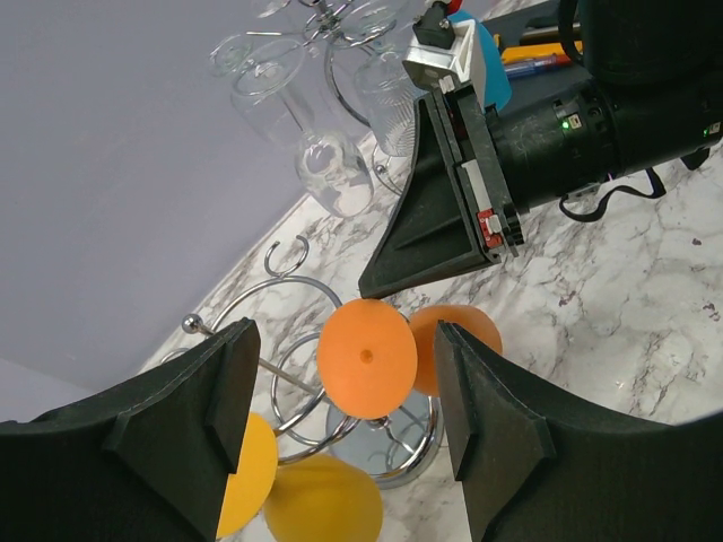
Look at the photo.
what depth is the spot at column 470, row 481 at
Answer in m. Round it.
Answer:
0.10 m or so.
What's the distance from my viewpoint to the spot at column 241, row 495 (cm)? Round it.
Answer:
That's 26 cm.
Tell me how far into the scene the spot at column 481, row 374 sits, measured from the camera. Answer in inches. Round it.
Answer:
Close to 4 in.
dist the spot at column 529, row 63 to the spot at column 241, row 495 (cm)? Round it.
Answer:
It's about 68 cm.
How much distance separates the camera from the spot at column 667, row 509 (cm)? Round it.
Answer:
Around 4 cm.
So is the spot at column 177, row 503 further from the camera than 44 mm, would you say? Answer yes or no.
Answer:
yes
